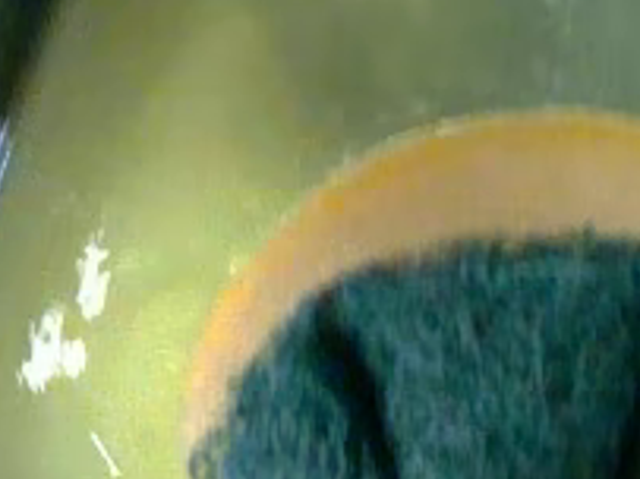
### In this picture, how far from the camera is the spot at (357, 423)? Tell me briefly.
Its depth is about 3.1 inches.

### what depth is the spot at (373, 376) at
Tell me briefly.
Somewhere near 3.1 inches.

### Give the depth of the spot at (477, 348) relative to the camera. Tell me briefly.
The camera is 2.9 inches from the spot at (477, 348).

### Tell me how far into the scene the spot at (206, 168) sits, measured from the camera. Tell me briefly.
Depth: 6.3 inches.

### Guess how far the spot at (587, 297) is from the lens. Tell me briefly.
Approximately 2.8 inches.

